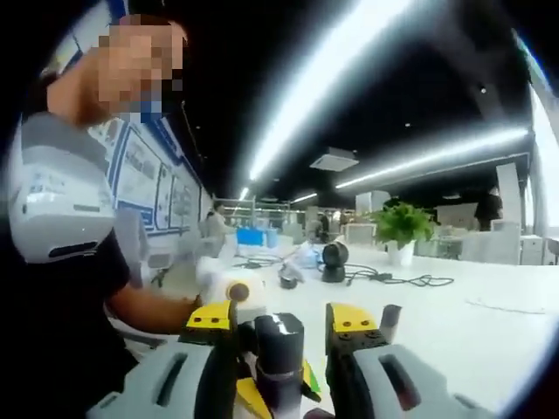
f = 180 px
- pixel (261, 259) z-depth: 97.9 centimeters.
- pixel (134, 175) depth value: 153.2 centimeters.
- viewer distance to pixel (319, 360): 20.6 centimeters.
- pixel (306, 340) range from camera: 26.5 centimeters.
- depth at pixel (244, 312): 18.6 centimeters.
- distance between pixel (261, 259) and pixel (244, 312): 81.0 centimeters.
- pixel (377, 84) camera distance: 174.2 centimeters.
